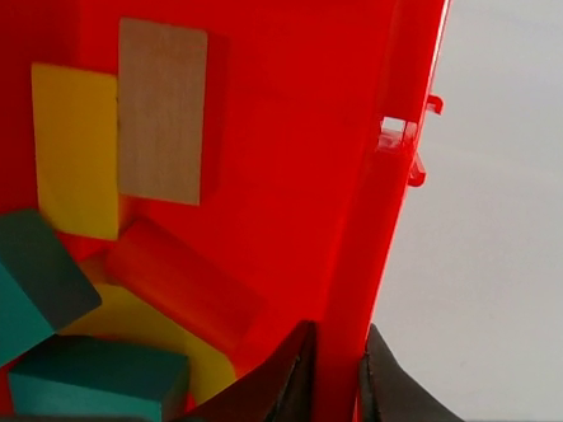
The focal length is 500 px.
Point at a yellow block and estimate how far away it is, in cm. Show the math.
Position in the image: (73, 101)
Opposite edges: (74, 69), (79, 234)
Size in the image = √((79 − 74)² + (234 − 69)²) = 165 px
Physical size ≈ 5.7 cm
Distance from the camera = focal length × physical size / size in the image = 500 × 5.7 / 165 = 17.3 cm
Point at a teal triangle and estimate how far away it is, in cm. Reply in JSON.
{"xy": [5, 323], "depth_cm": 16.5}
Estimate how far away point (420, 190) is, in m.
0.610
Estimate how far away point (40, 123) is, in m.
0.168
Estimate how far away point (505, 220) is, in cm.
61.9
